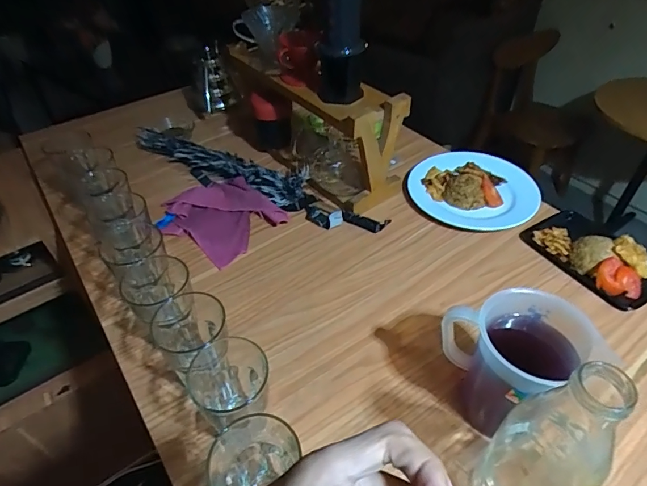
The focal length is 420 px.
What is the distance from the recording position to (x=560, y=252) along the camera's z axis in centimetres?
73.9

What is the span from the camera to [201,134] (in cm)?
106.4

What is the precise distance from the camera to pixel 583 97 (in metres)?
2.208

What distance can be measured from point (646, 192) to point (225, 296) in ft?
7.886

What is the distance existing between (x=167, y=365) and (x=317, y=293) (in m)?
0.253

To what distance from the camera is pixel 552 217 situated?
822mm

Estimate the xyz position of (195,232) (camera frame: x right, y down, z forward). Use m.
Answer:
(-0.244, -0.020, 0.808)

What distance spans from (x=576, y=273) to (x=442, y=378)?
1.053 feet

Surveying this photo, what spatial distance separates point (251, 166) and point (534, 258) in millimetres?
583

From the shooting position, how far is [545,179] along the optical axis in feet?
8.618

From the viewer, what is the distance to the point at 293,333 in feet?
2.129

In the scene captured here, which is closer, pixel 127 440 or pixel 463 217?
pixel 463 217

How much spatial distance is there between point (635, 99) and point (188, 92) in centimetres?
174.5

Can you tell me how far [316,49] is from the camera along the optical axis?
0.792 m

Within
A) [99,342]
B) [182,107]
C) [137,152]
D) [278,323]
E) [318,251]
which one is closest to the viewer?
[278,323]

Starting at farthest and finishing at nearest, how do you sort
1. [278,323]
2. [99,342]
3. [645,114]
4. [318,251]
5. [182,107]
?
[645,114] > [99,342] > [182,107] > [318,251] > [278,323]

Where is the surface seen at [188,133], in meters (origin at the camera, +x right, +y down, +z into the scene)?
(-0.333, -0.271, 1.047)

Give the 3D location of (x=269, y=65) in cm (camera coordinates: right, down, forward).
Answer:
(-11.3, -37.4, 89.2)

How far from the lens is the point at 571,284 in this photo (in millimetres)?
706

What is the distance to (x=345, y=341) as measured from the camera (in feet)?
2.092

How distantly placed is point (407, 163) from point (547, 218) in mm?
323

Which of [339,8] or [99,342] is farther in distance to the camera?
[99,342]
